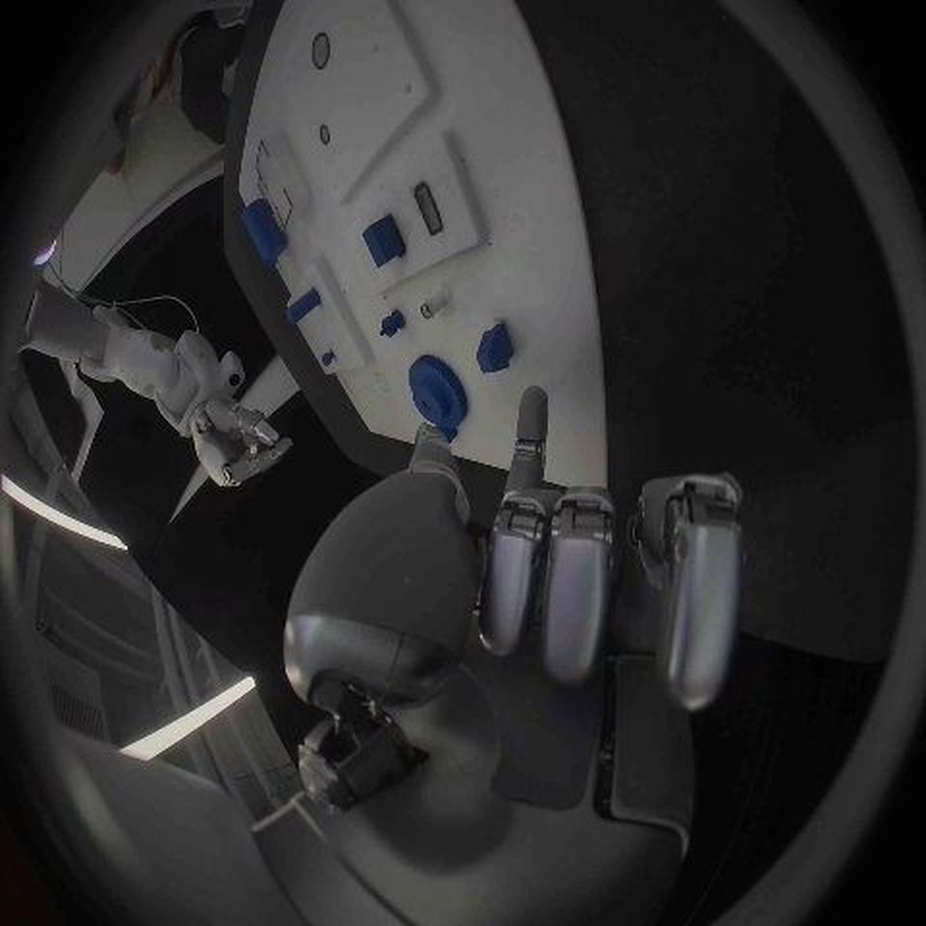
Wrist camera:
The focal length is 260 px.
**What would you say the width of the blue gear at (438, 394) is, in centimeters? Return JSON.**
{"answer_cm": 6.1}

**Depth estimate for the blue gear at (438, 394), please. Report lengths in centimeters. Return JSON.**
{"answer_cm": 22.2}

